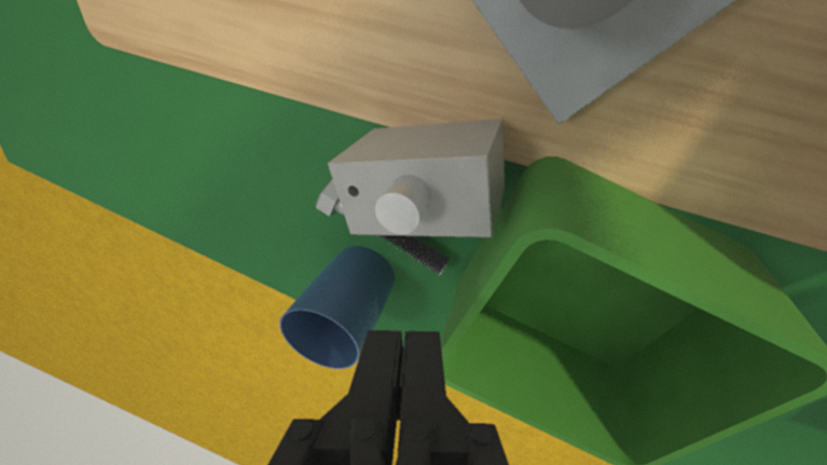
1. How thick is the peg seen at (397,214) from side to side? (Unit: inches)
0.6
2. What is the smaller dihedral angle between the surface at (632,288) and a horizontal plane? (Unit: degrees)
0
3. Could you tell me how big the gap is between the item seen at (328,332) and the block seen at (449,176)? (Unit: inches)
1.7
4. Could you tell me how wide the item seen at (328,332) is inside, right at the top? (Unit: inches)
1.7
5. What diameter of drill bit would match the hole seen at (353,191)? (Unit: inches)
0.2
